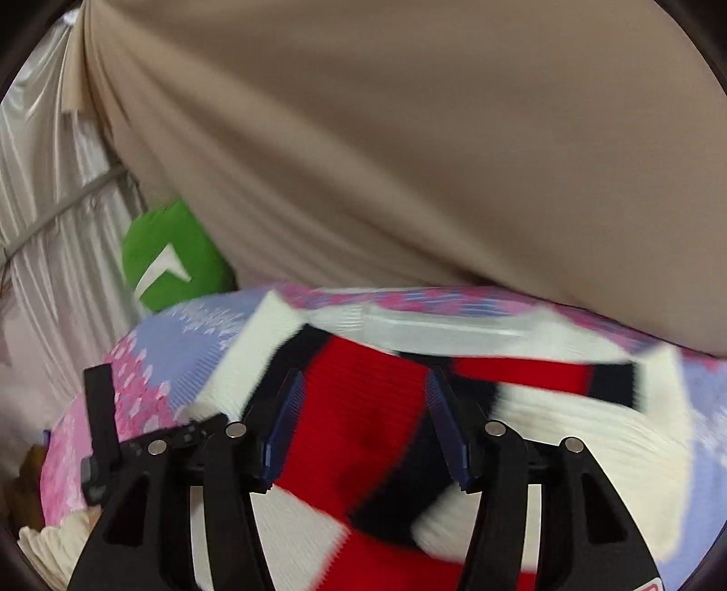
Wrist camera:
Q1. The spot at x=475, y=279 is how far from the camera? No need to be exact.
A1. 32 cm.

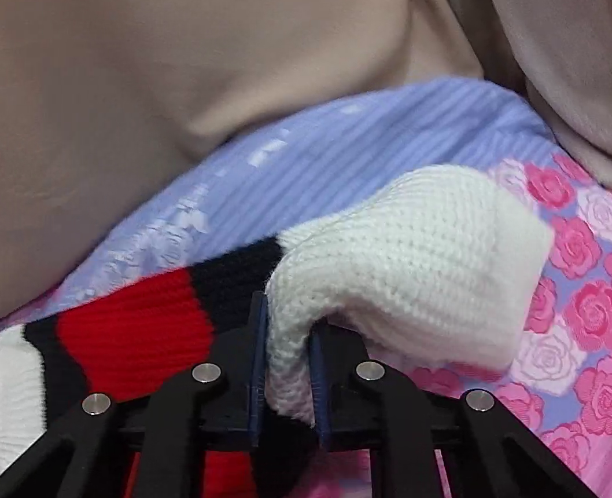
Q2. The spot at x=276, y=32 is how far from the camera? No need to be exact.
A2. 15 cm.

